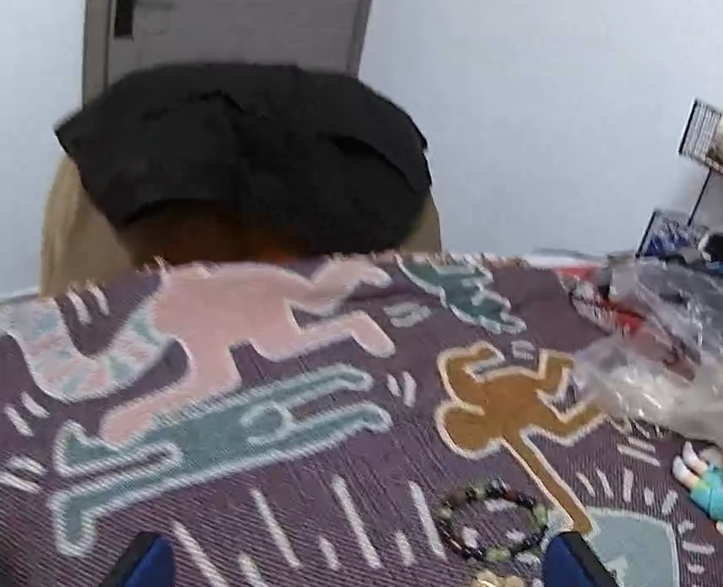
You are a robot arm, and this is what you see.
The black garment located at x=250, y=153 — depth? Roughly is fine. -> around 24 inches
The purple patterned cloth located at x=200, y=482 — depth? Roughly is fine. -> around 11 inches
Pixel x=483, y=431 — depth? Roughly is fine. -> around 14 inches
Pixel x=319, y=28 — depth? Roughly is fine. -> around 61 inches
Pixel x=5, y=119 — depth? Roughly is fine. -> around 47 inches
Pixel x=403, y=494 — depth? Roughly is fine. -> around 11 inches
